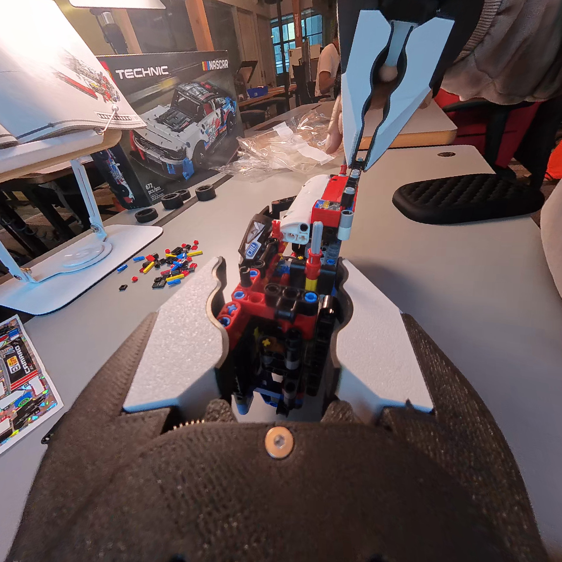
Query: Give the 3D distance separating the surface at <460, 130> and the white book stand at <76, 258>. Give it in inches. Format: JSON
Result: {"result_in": 49.4}
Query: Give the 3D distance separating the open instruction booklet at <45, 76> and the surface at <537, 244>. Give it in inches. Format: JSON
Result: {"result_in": 25.5}
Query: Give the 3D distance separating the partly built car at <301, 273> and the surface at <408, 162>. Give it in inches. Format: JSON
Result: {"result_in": 22.4}
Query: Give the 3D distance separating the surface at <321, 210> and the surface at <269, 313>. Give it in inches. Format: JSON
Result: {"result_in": 2.7}
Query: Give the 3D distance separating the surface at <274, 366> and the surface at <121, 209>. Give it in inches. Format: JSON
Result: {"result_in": 61.3}
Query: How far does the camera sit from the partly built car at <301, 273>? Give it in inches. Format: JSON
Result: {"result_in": 4.9}
